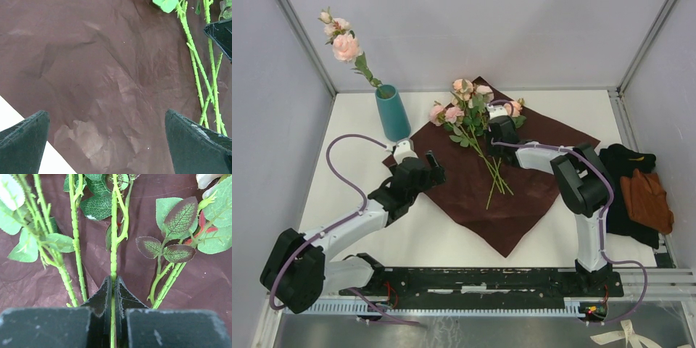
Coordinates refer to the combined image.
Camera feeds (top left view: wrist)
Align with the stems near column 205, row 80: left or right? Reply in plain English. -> That's right.
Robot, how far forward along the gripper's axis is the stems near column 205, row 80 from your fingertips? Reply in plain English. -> About 0.130 m.
